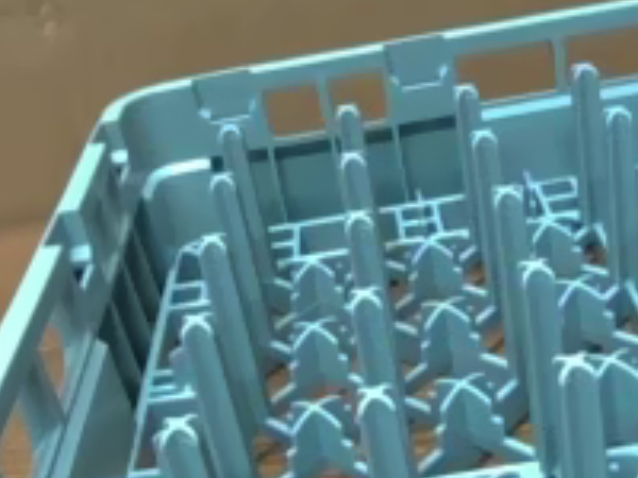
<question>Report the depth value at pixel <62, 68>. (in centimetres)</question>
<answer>Pixel <62, 68> sits about 60.2 centimetres away.</answer>
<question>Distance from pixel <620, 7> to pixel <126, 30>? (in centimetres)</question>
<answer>~27.6 centimetres</answer>
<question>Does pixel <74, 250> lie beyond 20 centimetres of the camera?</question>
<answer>Yes.</answer>
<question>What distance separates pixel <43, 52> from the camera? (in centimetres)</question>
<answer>Around 59.8 centimetres.</answer>
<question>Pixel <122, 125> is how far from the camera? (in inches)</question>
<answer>Somewhere near 19.1 inches.</answer>
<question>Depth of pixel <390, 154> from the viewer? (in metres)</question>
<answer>0.513 metres from the camera.</answer>
